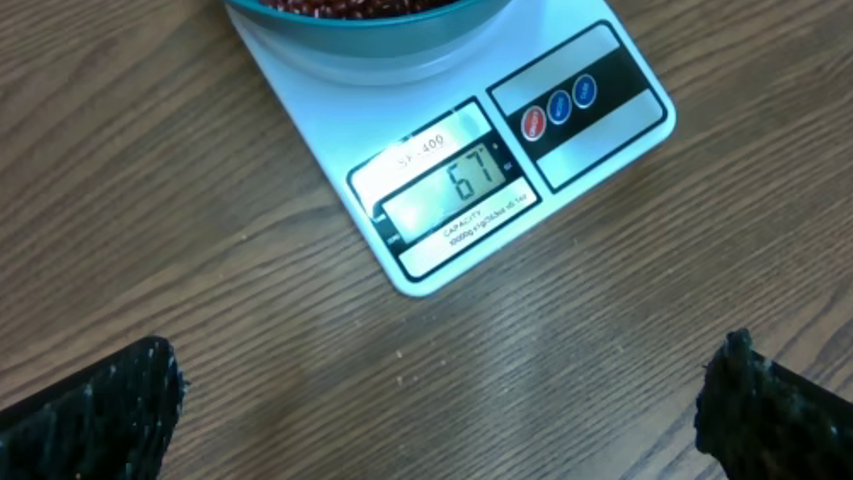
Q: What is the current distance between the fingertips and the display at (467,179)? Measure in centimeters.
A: Approx. 15 centimeters
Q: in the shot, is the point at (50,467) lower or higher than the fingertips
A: Lower
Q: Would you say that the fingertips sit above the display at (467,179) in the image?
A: No
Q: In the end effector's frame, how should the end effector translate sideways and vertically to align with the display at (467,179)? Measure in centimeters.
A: 1 centimeter to the right and 4 centimeters down
